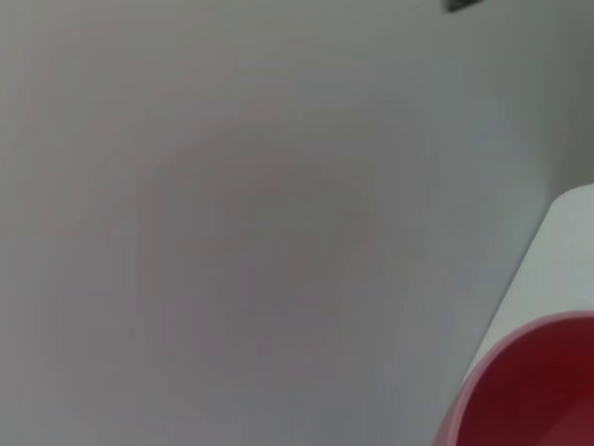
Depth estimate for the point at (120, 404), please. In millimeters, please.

Looks like 336 millimeters.

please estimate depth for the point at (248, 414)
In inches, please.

Its depth is about 15.3 inches.

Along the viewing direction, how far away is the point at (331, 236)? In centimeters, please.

It's roughly 46.4 centimeters from the lens.

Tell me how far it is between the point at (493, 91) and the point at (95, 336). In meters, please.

I get 0.520 meters.

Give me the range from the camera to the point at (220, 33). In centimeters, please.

Looks like 41.6 centimeters.

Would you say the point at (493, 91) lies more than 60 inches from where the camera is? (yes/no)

No.

